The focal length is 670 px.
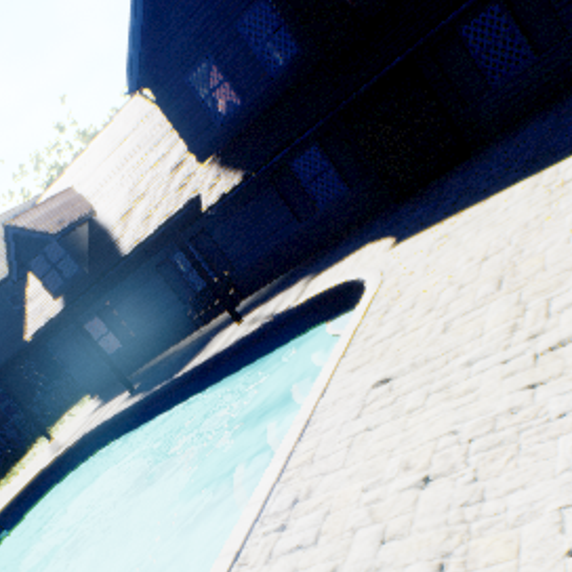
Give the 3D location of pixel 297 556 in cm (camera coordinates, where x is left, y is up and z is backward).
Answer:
(-10, -241, -577)

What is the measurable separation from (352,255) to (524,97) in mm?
5277

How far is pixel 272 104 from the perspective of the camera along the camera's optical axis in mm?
19346

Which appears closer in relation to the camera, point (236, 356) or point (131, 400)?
point (236, 356)

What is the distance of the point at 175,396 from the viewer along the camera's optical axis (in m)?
17.8

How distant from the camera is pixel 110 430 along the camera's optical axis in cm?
1914

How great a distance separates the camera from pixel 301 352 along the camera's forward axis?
16.1m

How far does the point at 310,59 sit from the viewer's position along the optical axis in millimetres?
18666

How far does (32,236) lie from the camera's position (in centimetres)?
2312

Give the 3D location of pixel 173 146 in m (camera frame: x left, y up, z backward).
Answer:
(3.78, 4.37, -22.69)

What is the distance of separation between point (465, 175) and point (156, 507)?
439 inches

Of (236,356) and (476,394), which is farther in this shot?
(236,356)

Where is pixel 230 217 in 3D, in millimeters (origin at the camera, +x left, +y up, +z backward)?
(1803, 1931, -20972)

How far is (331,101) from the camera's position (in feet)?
58.1

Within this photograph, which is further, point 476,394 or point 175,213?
point 175,213

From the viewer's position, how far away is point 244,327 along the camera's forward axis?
1763 cm

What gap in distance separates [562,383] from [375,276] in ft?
24.1

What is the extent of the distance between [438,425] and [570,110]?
1052 cm

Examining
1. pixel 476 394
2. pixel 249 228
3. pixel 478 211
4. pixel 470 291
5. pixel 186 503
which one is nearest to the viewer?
pixel 476 394

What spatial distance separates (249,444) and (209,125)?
9.18 metres

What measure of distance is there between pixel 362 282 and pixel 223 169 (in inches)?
288

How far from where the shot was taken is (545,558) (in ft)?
13.5

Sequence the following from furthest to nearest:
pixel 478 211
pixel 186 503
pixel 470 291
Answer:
pixel 186 503 → pixel 478 211 → pixel 470 291
